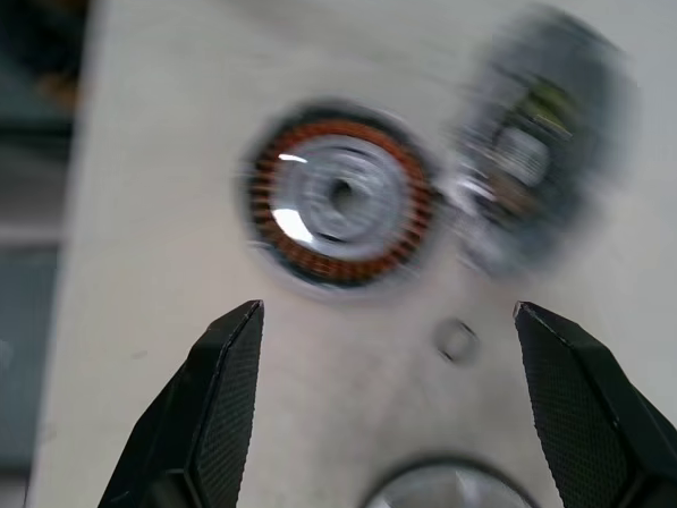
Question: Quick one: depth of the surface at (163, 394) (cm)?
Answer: 7.3

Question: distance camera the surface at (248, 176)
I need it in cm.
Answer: 19.1

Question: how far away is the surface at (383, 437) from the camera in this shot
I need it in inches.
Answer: 7.2

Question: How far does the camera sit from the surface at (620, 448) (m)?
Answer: 0.065

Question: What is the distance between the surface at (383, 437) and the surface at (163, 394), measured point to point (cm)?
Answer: 13.1

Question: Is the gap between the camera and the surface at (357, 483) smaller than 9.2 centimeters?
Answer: No

